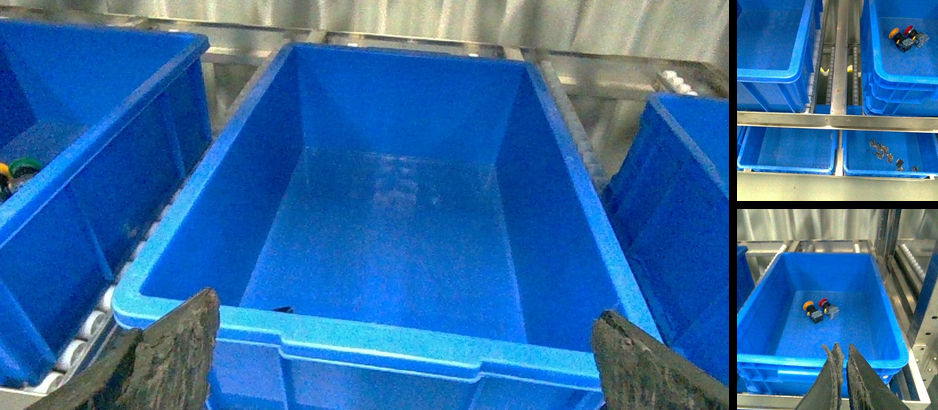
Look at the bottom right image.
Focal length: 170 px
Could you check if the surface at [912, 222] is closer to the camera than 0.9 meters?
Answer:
No
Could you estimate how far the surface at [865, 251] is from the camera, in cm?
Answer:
About 107.7 centimeters
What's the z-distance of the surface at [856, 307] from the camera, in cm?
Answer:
About 62.7 centimeters
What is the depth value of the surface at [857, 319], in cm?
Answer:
About 58.3 centimeters
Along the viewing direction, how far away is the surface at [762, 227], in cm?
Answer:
About 119.9 centimeters
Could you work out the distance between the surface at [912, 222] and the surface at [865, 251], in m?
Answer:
About 0.363 meters
